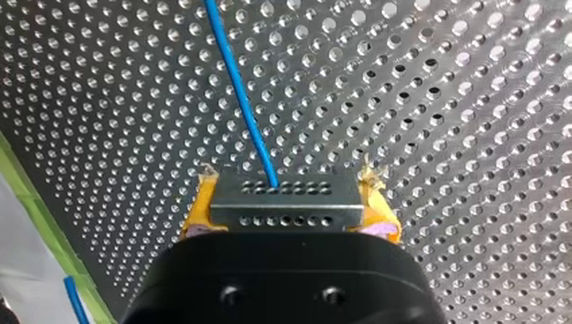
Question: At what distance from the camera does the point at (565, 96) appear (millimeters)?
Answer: 254 mm

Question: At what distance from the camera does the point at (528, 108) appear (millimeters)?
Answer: 265 mm

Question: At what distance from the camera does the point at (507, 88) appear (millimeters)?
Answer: 261 mm

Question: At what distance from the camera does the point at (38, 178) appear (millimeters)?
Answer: 458 mm

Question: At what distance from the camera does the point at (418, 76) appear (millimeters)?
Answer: 274 mm

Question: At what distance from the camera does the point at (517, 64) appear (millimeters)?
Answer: 255 mm

